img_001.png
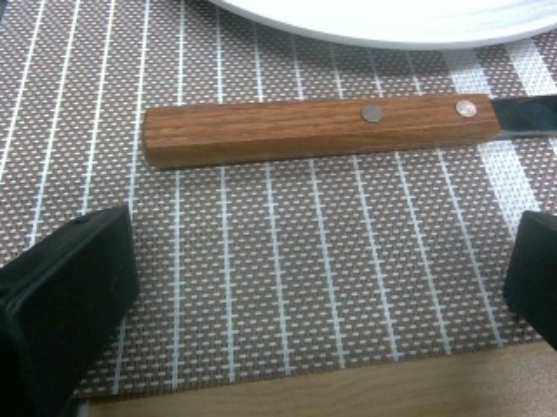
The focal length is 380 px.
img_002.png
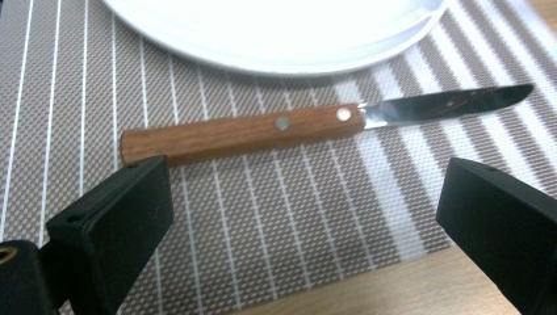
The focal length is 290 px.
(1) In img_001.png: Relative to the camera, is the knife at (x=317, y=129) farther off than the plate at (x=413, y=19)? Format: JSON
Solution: {"estimate": false}
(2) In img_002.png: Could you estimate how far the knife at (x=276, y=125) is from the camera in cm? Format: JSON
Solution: {"estimate_cm": 11.4}
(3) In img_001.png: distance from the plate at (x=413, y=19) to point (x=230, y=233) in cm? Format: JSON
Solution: {"estimate_cm": 9.4}
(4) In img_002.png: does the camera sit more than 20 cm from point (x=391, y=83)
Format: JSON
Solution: {"estimate": false}
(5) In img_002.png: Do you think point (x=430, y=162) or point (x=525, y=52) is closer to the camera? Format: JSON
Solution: {"estimate": "point (x=430, y=162)"}
